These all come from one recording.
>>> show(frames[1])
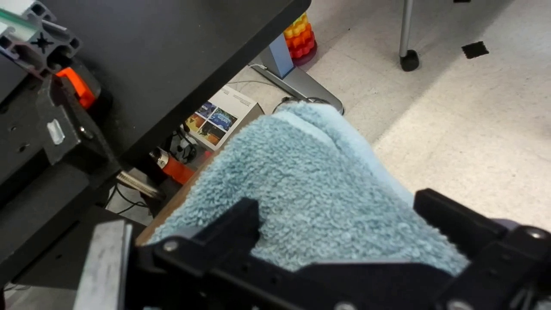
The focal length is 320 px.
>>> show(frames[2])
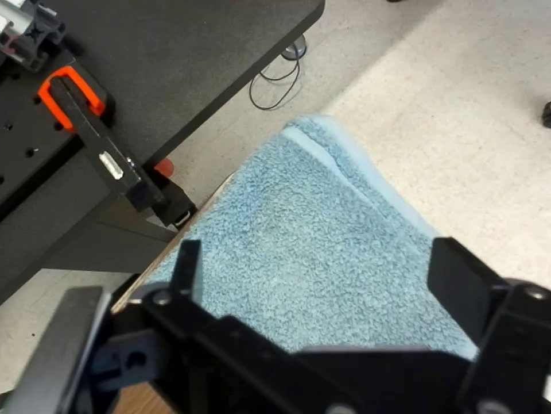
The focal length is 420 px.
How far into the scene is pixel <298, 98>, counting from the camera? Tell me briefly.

Roughly 100.9cm.

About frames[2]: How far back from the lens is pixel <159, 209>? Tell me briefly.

Maybe 29.6cm.

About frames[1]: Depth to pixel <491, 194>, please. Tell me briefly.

Maybe 76.0cm.

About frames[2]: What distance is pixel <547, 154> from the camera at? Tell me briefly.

Estimated at 94.1cm.

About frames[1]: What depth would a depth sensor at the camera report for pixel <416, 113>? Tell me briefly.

Close to 90.7cm.

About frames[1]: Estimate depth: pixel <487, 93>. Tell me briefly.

87.0cm or so.

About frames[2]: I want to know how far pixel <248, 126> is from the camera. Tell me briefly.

That's 100.8cm.

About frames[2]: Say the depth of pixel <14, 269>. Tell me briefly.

Roughly 26.1cm.

